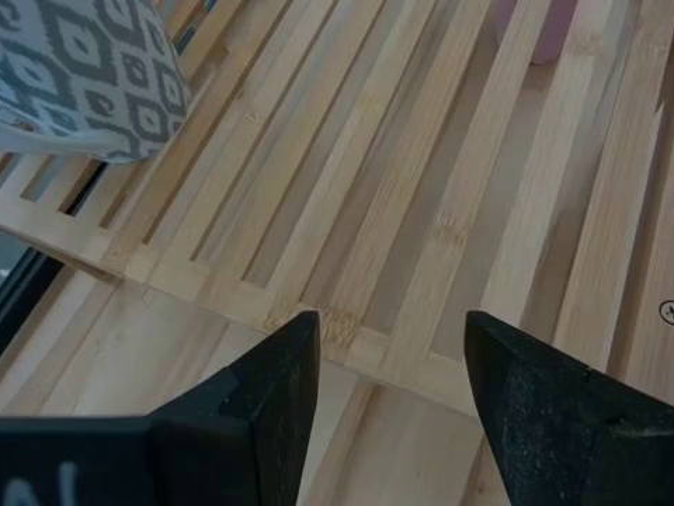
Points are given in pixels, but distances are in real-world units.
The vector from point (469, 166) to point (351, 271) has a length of 66 mm.
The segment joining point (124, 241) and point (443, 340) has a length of 146 mm.
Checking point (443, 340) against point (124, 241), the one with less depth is point (443, 340).
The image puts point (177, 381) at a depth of 362 mm.
